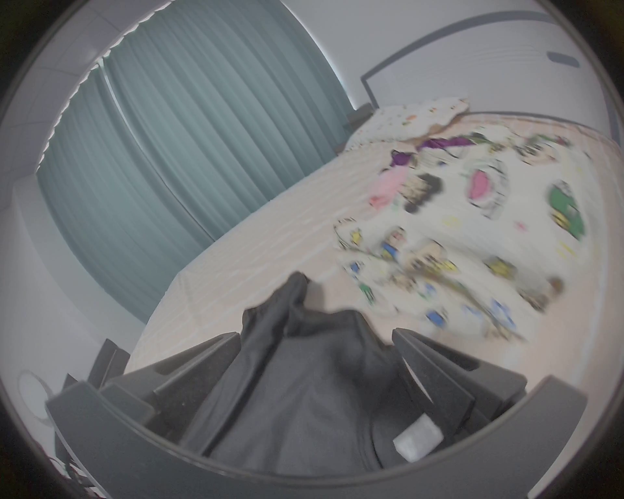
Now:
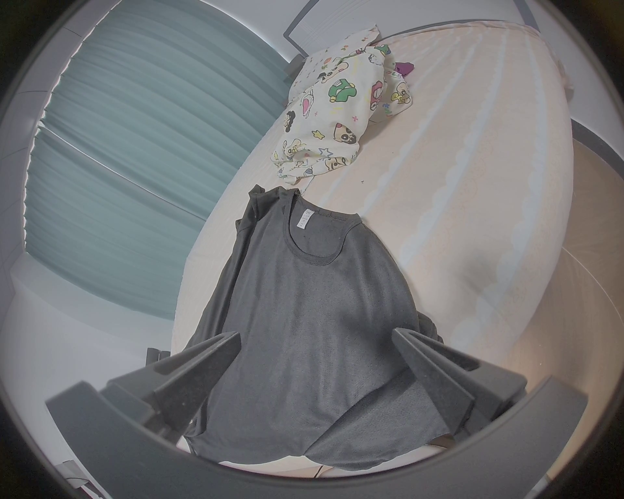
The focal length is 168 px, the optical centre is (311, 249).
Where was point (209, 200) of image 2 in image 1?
[224, 220]
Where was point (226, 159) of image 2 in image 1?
[258, 184]
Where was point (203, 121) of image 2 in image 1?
[249, 136]
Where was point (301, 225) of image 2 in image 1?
[410, 458]
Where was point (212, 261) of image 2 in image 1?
[195, 325]
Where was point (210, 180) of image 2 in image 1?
[233, 200]
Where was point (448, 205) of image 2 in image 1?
out of view
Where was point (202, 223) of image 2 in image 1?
[209, 240]
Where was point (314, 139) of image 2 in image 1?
[480, 266]
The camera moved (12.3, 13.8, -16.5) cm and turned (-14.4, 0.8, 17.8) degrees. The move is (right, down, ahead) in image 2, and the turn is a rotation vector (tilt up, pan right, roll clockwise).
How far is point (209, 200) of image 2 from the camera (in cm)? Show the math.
In image 1: (224, 220)
Lens distortion: too large to triangulate
Estimated depth: about 142.7 cm
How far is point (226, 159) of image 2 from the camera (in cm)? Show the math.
In image 1: (258, 184)
Lens distortion: too large to triangulate
Estimated depth: about 131.5 cm
